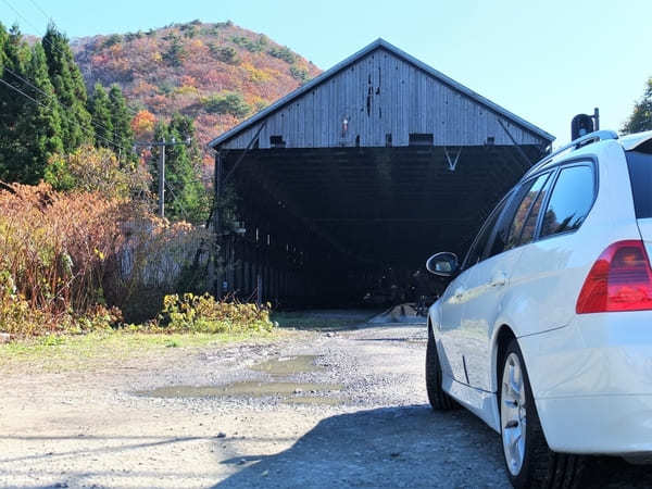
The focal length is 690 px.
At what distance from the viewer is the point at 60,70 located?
46.9 m

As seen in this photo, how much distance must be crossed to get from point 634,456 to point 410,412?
3355mm

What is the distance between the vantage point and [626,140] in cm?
344

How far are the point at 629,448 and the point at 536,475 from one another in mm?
691

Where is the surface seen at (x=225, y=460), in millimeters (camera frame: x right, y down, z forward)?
(-669, 1436, 4562)

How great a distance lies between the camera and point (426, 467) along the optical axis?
14.1 feet

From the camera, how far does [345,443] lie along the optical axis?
4.98m

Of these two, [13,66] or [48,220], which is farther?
[13,66]

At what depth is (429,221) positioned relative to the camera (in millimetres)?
38375

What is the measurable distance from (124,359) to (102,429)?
5.25 meters

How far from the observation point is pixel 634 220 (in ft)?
9.83

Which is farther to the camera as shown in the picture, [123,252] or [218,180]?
[218,180]

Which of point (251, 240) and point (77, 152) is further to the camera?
point (77, 152)

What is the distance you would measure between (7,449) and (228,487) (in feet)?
6.16

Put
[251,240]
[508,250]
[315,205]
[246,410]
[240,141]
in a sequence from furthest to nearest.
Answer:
[315,205] → [251,240] → [240,141] → [246,410] → [508,250]

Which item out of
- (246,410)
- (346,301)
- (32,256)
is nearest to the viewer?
(246,410)

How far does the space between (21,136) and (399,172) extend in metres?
25.3

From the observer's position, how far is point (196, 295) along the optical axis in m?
18.9

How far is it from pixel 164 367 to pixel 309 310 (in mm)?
27766

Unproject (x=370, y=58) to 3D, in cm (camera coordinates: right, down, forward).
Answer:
(148, -625, 2298)

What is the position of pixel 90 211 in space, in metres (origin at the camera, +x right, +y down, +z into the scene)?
(-5.51, -0.78, 16.05)

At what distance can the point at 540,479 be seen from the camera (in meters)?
3.38

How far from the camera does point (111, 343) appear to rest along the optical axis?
12609 mm
